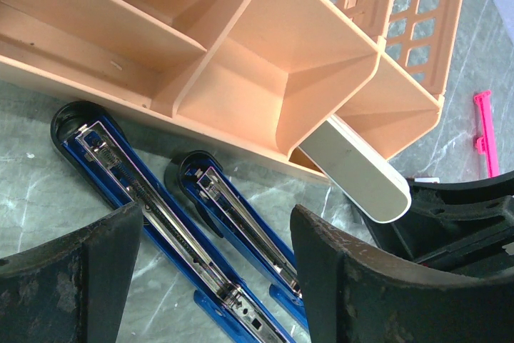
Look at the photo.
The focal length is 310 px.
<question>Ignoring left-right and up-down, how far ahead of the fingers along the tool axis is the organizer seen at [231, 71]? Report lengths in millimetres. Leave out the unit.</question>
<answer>78</answer>
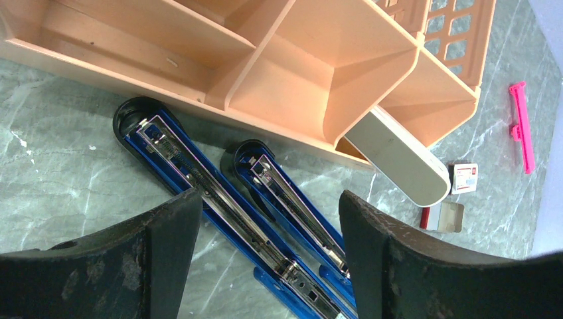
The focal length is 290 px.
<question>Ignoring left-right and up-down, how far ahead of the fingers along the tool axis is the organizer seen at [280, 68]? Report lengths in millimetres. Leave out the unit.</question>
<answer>76</answer>
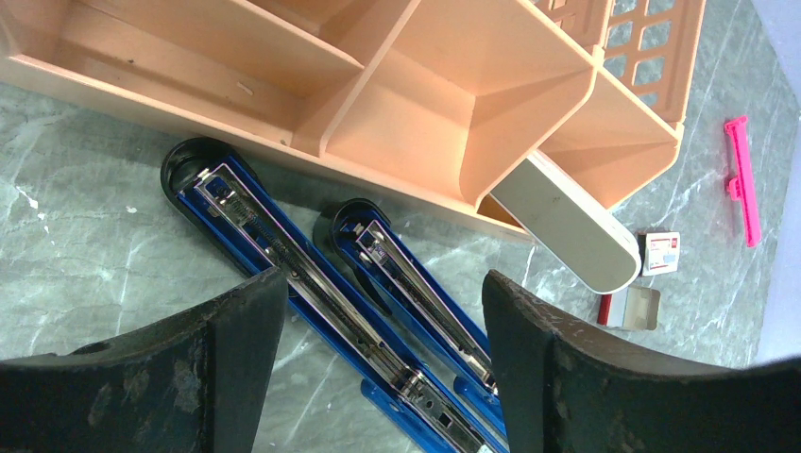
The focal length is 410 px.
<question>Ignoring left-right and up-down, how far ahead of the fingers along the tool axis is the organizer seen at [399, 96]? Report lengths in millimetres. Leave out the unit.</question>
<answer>76</answer>
